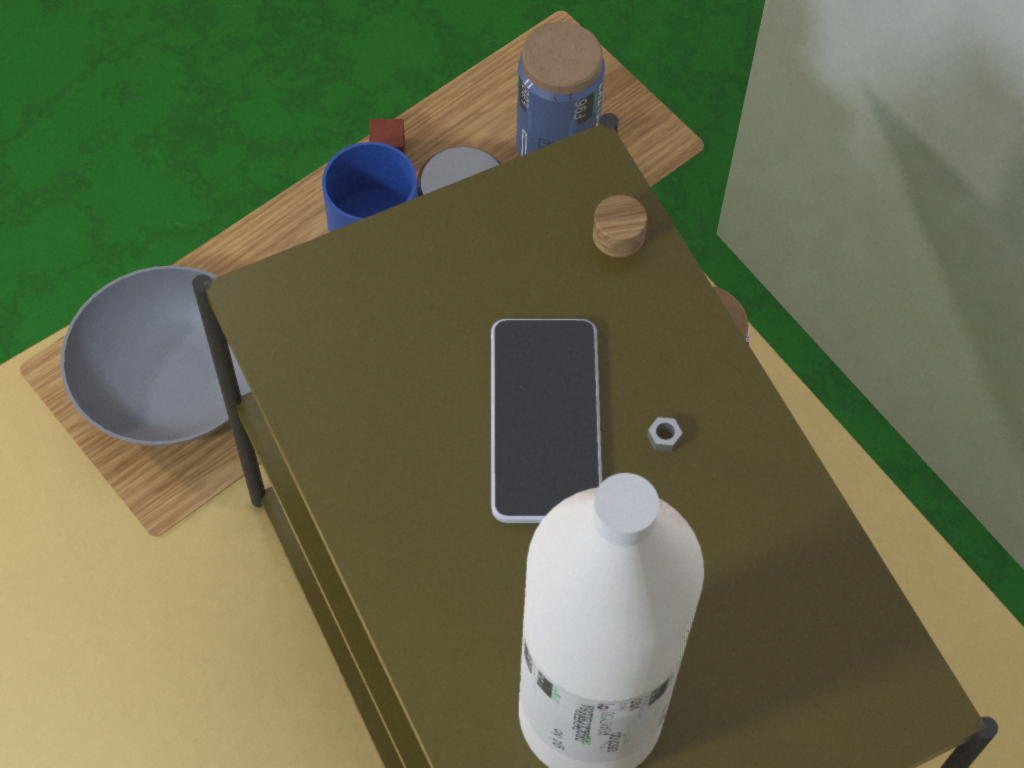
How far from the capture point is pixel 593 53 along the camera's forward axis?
1.625m

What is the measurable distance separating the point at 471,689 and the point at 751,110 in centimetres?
124.3

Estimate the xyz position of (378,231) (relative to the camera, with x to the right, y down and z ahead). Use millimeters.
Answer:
(-93, -106, 1280)

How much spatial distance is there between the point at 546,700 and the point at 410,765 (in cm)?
30.5

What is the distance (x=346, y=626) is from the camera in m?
1.329

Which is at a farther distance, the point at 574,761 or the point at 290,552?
the point at 290,552

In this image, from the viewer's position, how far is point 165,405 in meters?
1.615

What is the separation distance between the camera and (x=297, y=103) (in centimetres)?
257.1

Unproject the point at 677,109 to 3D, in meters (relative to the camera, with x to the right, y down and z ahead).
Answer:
(0.231, -0.383, 2.576)

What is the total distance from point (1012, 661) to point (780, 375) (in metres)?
0.318

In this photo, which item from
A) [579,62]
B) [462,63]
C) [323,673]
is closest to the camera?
[323,673]

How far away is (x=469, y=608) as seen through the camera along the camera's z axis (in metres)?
1.152

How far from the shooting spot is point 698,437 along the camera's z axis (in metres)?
1.210

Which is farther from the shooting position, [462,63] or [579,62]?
[462,63]

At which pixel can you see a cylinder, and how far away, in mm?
(619, 226), 1255 mm

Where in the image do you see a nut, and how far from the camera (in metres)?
(668,426), 1.206 metres

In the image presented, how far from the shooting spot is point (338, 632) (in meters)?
1.510

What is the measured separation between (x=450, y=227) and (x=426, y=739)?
14.36 inches

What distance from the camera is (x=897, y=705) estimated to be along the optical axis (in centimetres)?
112.7
